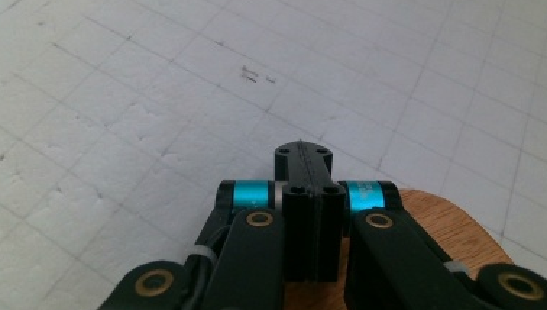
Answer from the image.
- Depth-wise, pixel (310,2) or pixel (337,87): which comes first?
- pixel (337,87)
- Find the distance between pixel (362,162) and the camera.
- approx. 120 millimetres
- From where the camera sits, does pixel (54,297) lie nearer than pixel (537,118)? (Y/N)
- Y
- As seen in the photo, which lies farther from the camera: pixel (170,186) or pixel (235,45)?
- pixel (235,45)
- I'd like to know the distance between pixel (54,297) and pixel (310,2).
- approx. 159 millimetres
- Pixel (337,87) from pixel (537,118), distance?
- approx. 88 millimetres
